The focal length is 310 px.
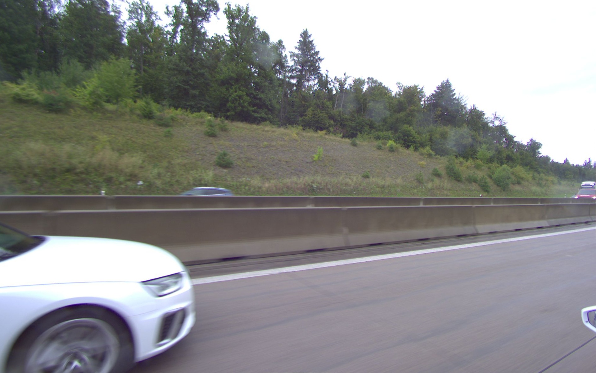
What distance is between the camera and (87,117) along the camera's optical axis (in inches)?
1248

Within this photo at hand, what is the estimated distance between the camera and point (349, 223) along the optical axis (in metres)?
8.07

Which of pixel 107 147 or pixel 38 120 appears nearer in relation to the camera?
pixel 107 147

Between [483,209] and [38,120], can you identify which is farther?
[38,120]

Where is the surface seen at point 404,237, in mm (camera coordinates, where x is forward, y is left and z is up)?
(9024, -3089, -1397)

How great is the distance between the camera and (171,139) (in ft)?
110

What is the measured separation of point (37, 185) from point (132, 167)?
21.9 ft

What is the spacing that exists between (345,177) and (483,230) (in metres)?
27.7

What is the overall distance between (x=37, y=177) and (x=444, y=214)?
91.1 ft

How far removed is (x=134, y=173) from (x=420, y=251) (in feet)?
87.0

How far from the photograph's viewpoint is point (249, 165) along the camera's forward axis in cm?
3487

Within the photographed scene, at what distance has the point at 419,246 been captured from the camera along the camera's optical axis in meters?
8.14

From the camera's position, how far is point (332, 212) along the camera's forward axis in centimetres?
778

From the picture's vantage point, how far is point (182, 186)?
91.7ft

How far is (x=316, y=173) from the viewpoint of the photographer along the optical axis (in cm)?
3738

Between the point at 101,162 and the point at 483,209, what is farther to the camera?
the point at 101,162

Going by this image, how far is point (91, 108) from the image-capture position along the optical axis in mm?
33037

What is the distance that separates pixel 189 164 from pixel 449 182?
146ft

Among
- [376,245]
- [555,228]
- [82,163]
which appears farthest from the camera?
[82,163]

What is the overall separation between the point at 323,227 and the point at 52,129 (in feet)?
103

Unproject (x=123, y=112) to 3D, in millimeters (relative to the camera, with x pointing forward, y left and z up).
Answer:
(34915, 20214, 8360)

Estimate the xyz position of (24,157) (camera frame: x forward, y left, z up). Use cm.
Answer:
(2269, 2044, 222)

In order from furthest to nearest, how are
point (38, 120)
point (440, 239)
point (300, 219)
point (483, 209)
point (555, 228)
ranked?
point (38, 120) → point (555, 228) → point (483, 209) → point (440, 239) → point (300, 219)
